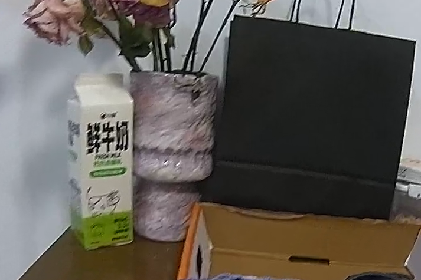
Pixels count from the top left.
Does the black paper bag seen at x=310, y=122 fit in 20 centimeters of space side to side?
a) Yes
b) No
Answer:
b
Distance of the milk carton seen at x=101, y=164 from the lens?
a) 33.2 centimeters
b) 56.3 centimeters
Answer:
b
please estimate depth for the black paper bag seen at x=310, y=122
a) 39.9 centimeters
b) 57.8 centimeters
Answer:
b
